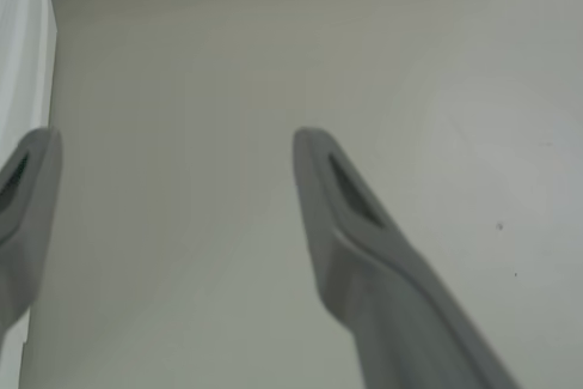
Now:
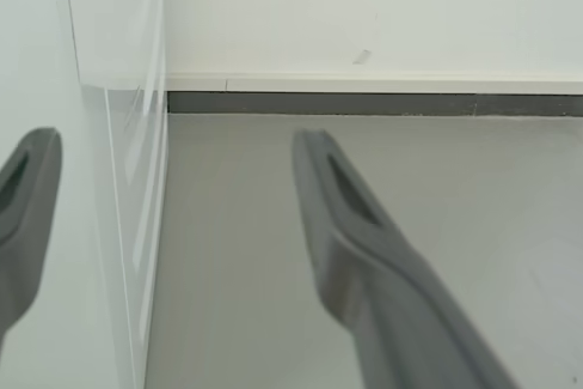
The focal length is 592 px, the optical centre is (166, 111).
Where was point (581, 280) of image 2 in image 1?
[503, 126]
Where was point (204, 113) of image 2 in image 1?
out of view
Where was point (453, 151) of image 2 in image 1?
[369, 2]
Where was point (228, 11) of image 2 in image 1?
out of view
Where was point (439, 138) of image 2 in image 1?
out of view
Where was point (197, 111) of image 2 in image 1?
out of view
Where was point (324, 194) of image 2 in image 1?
on the gripper
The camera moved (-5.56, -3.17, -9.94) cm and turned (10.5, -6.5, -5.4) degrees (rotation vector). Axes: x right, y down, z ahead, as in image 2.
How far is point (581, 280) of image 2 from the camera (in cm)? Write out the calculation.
Same point in image 1: (503, 126)
Lens distortion: too large to triangulate
Depth ≈ 68.3 cm
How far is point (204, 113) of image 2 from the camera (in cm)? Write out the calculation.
Same point in image 1: out of view, so can't triangulate
Depth ≈ 100.2 cm
